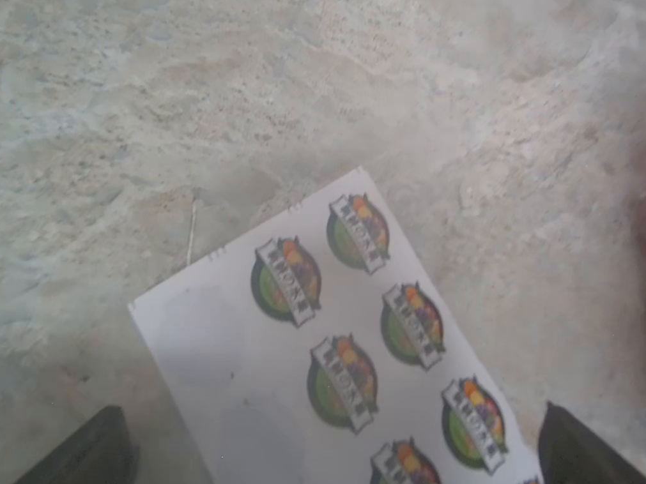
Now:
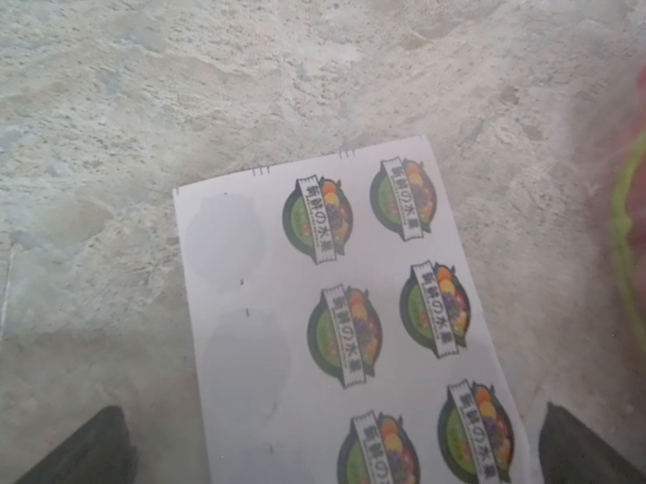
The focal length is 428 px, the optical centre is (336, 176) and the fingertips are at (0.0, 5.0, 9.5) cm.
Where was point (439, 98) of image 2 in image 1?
[540, 127]
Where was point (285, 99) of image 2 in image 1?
[421, 107]
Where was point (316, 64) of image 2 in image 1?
[445, 81]
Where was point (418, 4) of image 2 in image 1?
[523, 45]
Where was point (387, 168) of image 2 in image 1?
[503, 179]
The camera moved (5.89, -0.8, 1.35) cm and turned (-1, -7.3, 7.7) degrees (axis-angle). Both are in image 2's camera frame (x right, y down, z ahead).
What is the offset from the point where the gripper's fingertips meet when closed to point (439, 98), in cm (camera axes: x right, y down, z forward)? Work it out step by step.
In image 1: (540, 127)
Lens distortion: small
Corrected for the turn = (540, 127) rotated by (1, 7.3, -7.7) degrees = (602, 83)
Disparity in x = 602 - 439 = 163 px
Pixels from centre = 602 - 336 = 266 px
Depth = (focal length × move right - pixels from centre × move ahead) / disparity = (428 × 5.89 - 266 × 1.35) / 163 = (2520.92 - 359.1) / 163 = 2161.82 / 163 = 13.3 cm
Right of the camera = (x - centre x) × depth / focal length = (439 - 336) × 13.3 / 428 = 3.2 cm
Down from the camera = (y - centre y) × depth / focal length = (98 - 176) × 13.3 / 428 = -2.4 cm
Offset = (right, down, depth) - fingertips = (3.2, -2.4, 13.3) - (0.0, 5.0, 9.5) = (3.2, -7.4, 3.8) cm
Between the fingers? no
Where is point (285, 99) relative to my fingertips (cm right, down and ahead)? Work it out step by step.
In image 1: (421, 107)
Lens distortion: small
Corrected for the turn = (421, 107) rotated by (1, 7.3, -7.7) degrees = (469, 82)
Disparity in x = 469 - 285 = 184 px
Pixels from centre = 469 - 336 = 133 px
Depth = (focal length × move right - pixels from centre × move ahead) / disparity = (428 × 5.89 - 133 × 1.35) / 184 = (2520.92 - 179.55) / 184 = 2341.37 / 184 = 12.7 cm
Right of the camera ≈ -1.5 cm
Down from the camera ≈ -2.1 cm
Offset = (right, down, depth) - fingertips = (-1.5, -2.1, 12.7) - (0.0, 5.0, 9.5) = (-1.5, -7.1, 3.2) cm
Between the fingers? no
